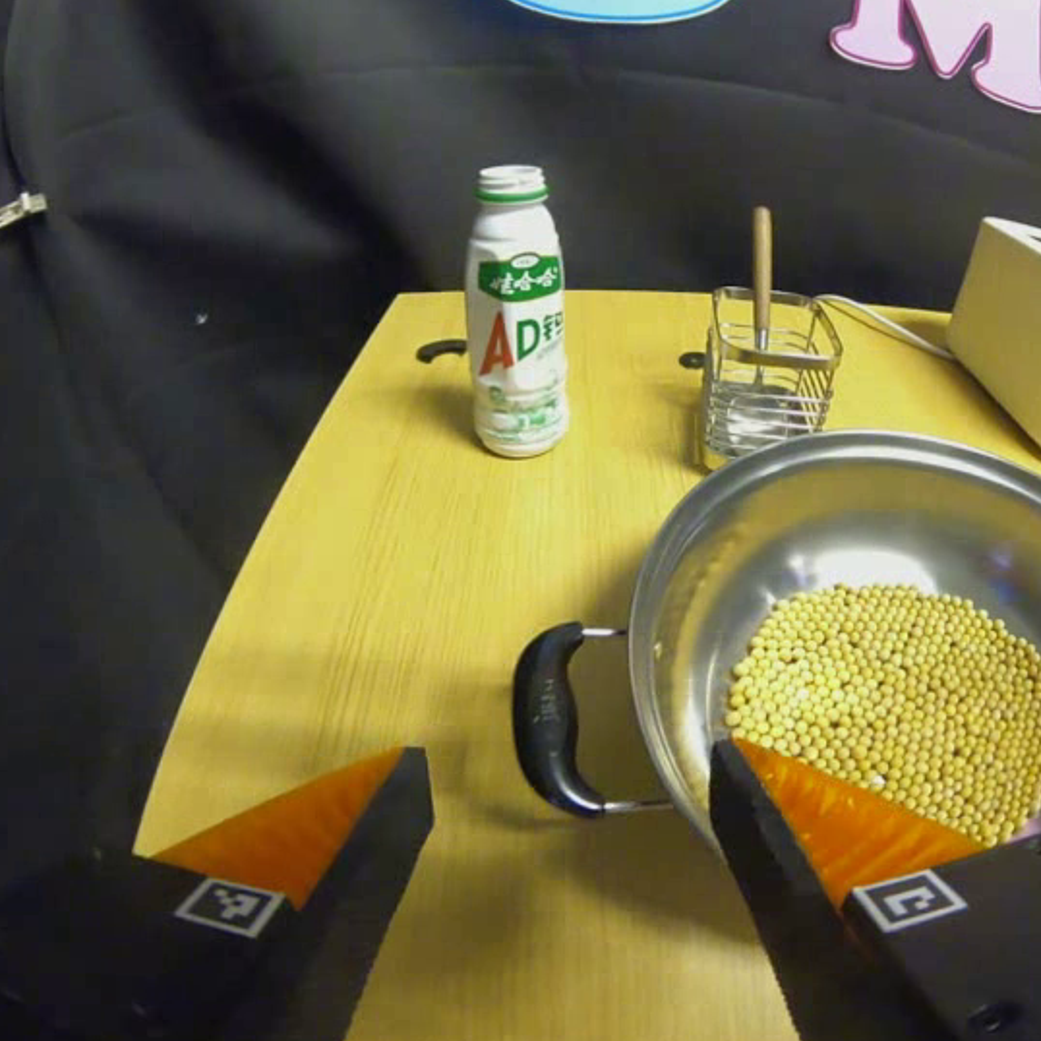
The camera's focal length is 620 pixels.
What's the minimum gripper opening that fits around the white bottle, in centimeters? Answer: 5.4 cm.
